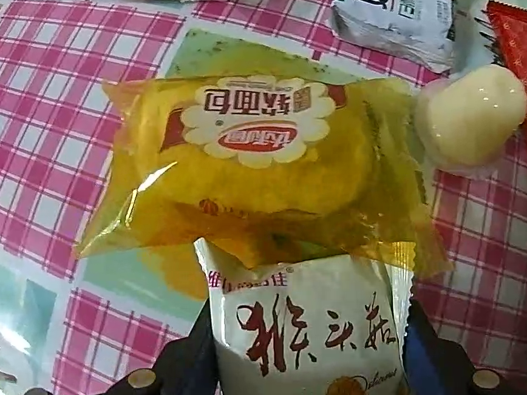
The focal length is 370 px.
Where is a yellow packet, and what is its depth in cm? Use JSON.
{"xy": [269, 164], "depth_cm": 9.2}
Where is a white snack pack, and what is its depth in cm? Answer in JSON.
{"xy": [309, 336], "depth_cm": 9.8}
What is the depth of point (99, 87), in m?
0.136
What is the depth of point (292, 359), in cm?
9.6
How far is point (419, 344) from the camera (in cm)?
9.2
